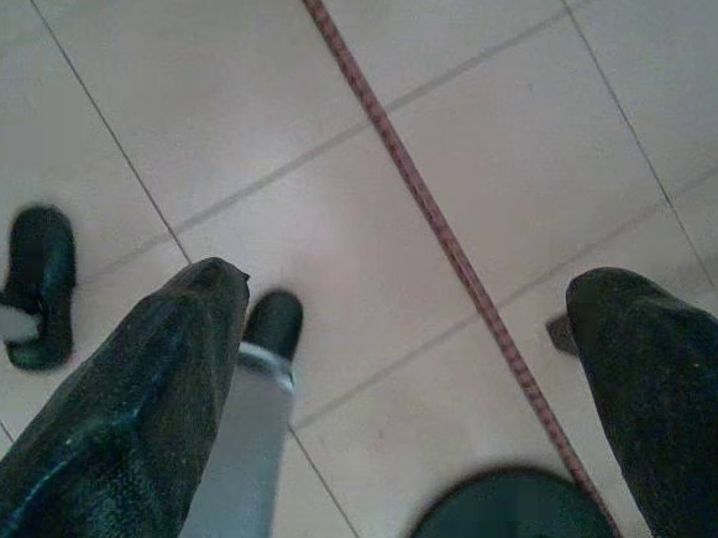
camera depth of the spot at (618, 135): 0.708 metres.
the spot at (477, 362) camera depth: 0.687 metres.
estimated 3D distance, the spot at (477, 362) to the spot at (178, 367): 0.658 metres.
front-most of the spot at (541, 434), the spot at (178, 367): The spot at (178, 367).
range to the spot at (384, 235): 0.663 metres.
